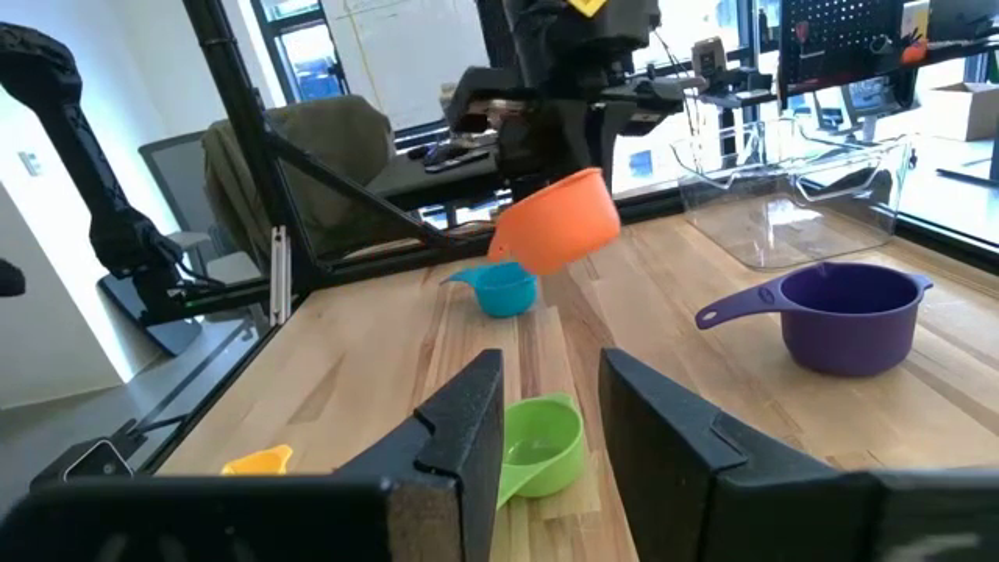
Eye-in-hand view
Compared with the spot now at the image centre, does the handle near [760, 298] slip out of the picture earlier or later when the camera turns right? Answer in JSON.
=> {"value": "later"}
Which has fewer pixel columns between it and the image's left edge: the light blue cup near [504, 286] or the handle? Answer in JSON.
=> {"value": "the light blue cup"}
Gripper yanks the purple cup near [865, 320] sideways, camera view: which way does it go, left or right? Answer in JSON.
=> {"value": "left"}
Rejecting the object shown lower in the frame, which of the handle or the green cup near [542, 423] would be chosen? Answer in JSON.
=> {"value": "the handle"}
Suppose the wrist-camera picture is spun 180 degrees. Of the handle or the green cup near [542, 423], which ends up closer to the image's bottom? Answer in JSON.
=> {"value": "the handle"}
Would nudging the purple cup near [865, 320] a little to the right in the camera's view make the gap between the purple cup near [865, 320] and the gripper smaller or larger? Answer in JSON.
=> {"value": "larger"}
